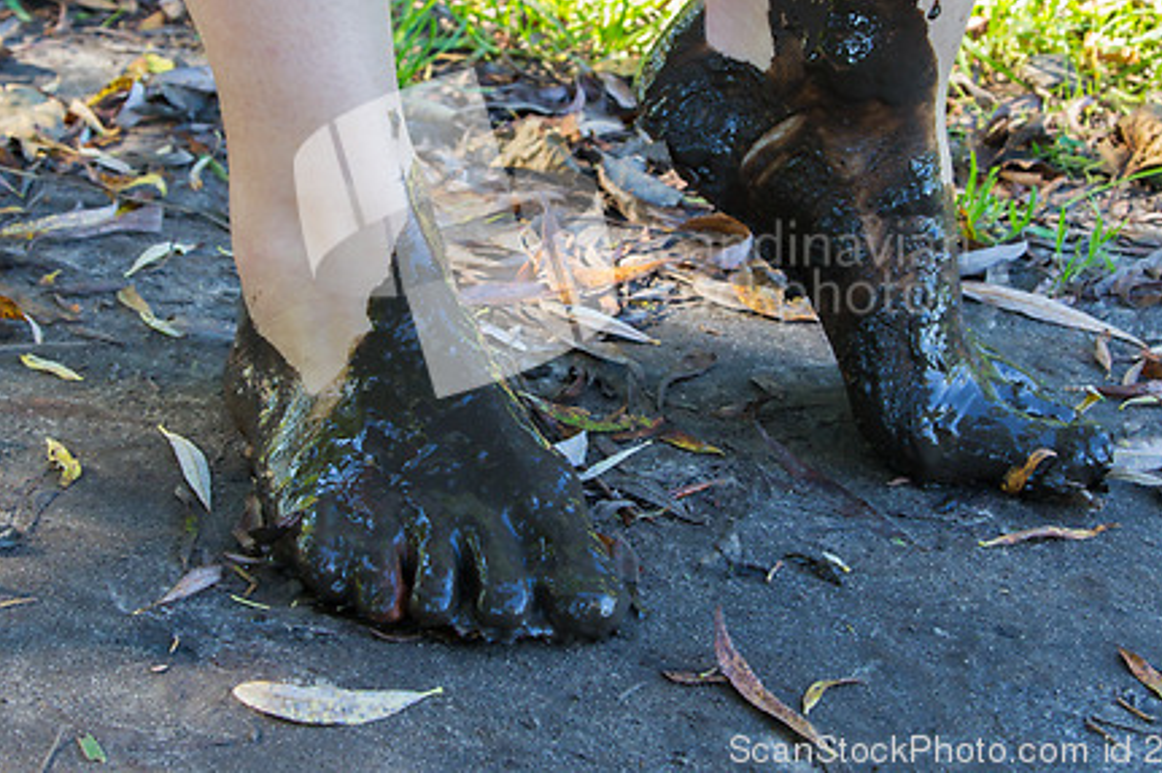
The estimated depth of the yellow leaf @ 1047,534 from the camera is 80.5 centimetres.
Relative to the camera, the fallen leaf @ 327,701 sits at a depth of 67.8 centimetres.
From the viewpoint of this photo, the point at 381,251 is 77.1 centimetres away.
